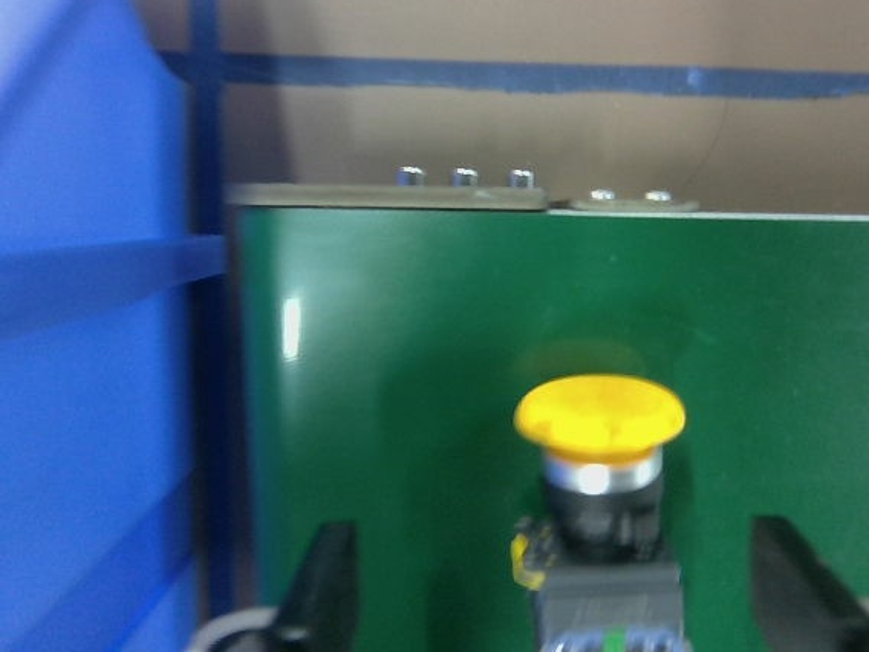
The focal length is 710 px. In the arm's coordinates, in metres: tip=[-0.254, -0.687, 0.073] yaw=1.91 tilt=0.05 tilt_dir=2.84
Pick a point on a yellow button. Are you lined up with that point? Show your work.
Yellow button: at (589, 418)
Spot straight below the gripper: (543, 518)
Offset right in the picture ≈ 0.011 m
Offset up in the picture ≈ 0.026 m
Picture right, in the arm's axes = (cos(yaw), sin(yaw)) = (cos(1.91), sin(1.91)) = (-0.333, 0.943)
Picture up, in the arm's axes = (-sin(yaw), cos(yaw)) = (-0.943, -0.333)
Move = offset right × picture right + offset up × picture up = 0.011 × (-0.333, 0.943) + 0.026 × (-0.943, -0.333) = (-0.028, 0.002) m
Goal = tip + move = (-0.254, -0.687) + (-0.028, 0.002) = (-0.282, -0.685) m
Length of the move = √((-0.028)² + 0.002²) = 0.028 m
Lined up (within 0.02 m)? 0.028 ≥ 0.02, so no
